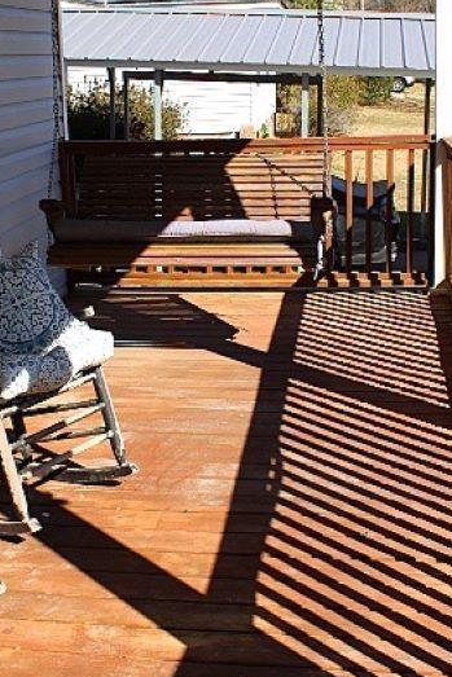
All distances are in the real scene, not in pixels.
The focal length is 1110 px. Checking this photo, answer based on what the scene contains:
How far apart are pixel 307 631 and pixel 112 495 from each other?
3.46 feet

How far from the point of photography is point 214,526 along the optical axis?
3433 millimetres

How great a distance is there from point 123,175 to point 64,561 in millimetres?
3357

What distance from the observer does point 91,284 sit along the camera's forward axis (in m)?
6.75

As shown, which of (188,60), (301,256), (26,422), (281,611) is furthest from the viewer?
(188,60)

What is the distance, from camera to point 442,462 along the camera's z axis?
3927 millimetres

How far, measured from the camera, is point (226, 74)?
11.6 metres

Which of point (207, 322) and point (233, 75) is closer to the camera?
point (207, 322)

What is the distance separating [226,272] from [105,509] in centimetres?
209

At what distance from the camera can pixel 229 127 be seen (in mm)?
16787

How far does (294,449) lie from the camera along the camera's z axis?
13.4ft

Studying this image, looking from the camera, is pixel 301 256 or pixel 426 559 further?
pixel 301 256

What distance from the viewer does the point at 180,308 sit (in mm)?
6291

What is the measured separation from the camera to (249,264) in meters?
5.38

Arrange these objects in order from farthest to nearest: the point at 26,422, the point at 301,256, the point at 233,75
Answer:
the point at 233,75 → the point at 301,256 → the point at 26,422

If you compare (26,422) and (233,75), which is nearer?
(26,422)

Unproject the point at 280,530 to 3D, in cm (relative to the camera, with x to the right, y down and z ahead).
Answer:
(16, 58, 340)

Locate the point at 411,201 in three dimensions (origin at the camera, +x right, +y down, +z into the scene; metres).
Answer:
(1.20, -0.89, 7.23)

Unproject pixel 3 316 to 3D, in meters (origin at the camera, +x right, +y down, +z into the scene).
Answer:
(-0.74, -0.07, 3.66)

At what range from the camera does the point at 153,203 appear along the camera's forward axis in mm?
6173

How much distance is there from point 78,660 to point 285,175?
3.84 meters

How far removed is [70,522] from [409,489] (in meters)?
1.12

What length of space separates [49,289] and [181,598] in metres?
1.29
